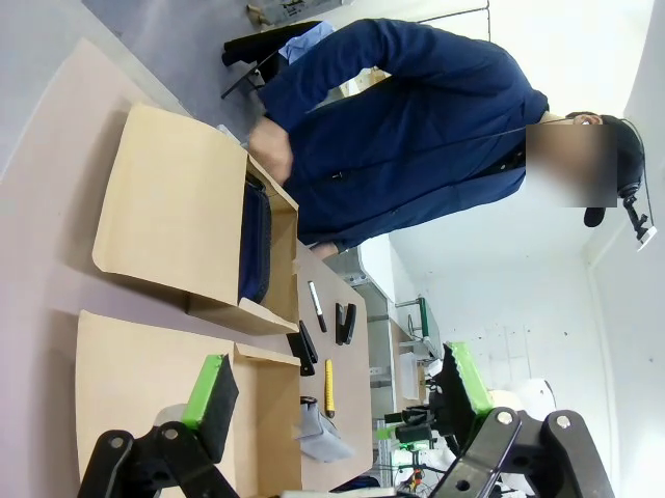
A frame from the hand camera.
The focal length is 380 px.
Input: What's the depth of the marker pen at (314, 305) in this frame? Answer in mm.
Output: It's 899mm away.
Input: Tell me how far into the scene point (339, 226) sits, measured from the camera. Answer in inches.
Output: It's about 36.1in away.
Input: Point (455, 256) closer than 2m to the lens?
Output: no
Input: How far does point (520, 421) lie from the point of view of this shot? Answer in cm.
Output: It's about 9.4cm away.
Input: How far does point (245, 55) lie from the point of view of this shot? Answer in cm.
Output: 208.2cm from the camera.
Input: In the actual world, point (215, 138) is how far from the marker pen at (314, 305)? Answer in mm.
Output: 513mm or so.
